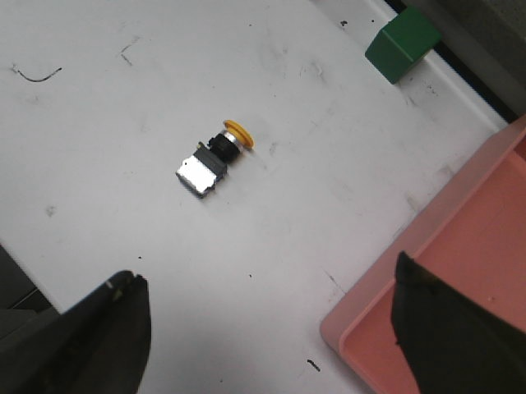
Q: Could the gripper sweep through the whole right half of the photo and hit the green cube near <409, 36>?
A) yes B) no
A: A
Q: Would a small pan to the right move the pink bin near <466, 237> closer to the edge of the picture?
A) no B) yes
A: A
Q: If the robot grabbed at the view's centre and missed the pink bin near <466, 237>, on which side of the pink bin near <466, 237> did that attempt land, right or left?
A) left B) right
A: A
